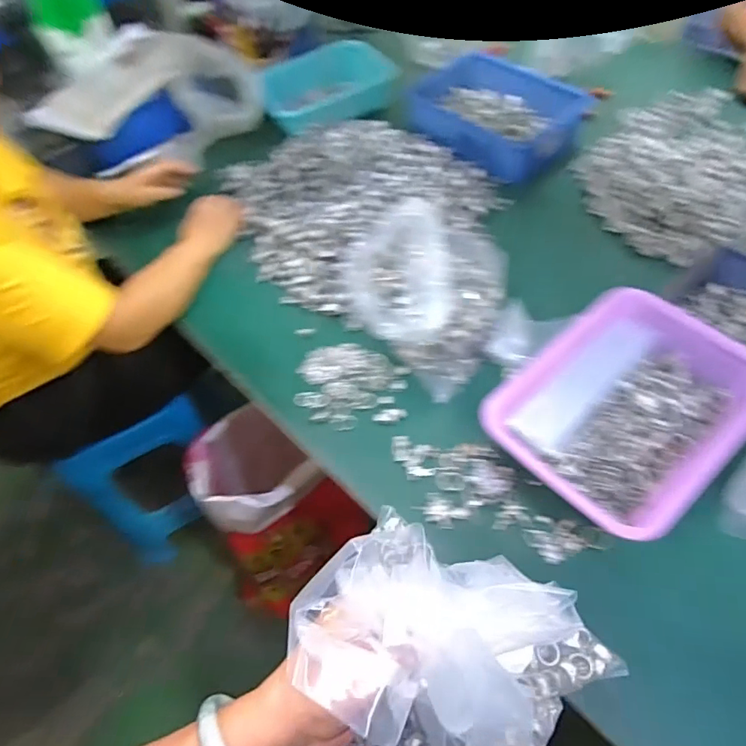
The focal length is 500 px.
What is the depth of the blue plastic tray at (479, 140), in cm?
95.9
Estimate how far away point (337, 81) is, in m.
0.971
